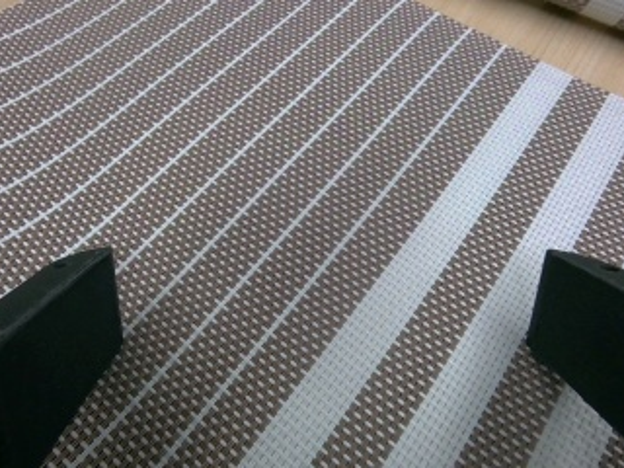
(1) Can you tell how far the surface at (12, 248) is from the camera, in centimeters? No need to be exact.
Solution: Roughly 10 cm.
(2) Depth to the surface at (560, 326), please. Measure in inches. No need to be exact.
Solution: It's roughly 3 in from the lens.
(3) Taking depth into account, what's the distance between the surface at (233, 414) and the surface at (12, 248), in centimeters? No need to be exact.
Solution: It's about 7 cm.
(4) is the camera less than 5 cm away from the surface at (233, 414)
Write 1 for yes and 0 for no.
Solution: 0
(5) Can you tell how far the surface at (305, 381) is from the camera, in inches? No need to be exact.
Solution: It's about 4 in away.
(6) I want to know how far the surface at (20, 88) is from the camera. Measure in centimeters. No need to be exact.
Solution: Estimated at 13 cm.
